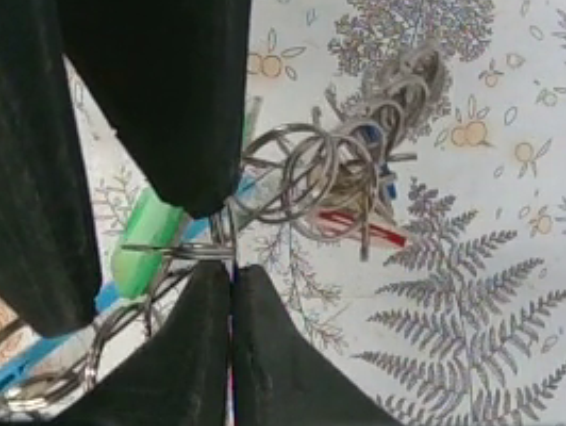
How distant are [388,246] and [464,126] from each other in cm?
6.3

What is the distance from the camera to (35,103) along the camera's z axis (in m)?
0.080

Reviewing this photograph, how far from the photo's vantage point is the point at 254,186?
0.361 m

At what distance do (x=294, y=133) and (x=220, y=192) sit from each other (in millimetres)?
246

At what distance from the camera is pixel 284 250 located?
0.369 m

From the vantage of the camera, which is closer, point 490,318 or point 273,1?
point 273,1

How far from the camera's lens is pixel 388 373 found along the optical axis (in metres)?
0.380

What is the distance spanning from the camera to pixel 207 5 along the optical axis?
3.97 inches

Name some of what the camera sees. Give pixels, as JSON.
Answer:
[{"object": "thin wire keyring", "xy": [298, 167]}]

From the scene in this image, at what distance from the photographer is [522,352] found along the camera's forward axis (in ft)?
1.270

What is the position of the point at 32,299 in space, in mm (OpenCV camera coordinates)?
(-30, 10, 99)

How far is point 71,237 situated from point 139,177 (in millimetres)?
269

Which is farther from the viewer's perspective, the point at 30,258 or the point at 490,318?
the point at 490,318

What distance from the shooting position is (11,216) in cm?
8.8

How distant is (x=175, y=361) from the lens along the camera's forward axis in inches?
3.84

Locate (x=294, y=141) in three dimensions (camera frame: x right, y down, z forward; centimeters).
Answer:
(0.5, -3.1, 36.4)

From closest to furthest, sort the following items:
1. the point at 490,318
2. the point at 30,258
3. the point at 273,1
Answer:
1. the point at 30,258
2. the point at 273,1
3. the point at 490,318
